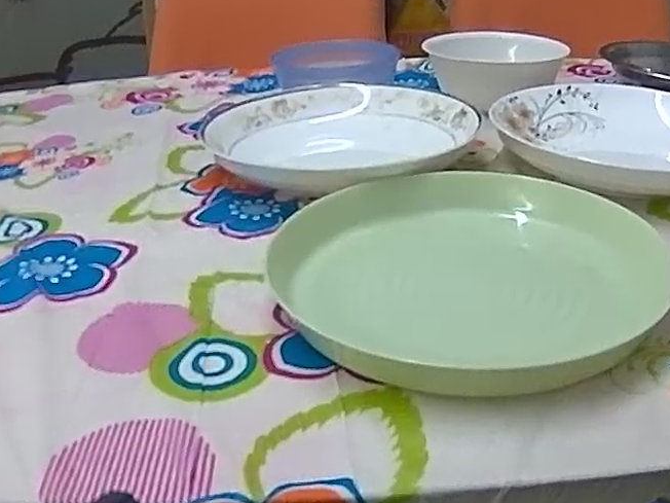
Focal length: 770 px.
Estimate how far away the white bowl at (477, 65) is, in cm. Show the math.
Physical span ≈ 9.4 cm
Opposite edges: (435, 73), (559, 69)
Span in pixels = sqrt((559 - 435)^2 + (73 - 69)^2) = 124 px
Distance = focal length * physical span / span in pixels = 770 * 9.4 / 124 = 58.4 cm
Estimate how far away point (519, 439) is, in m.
0.259
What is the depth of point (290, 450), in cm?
25.5
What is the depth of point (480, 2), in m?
1.115
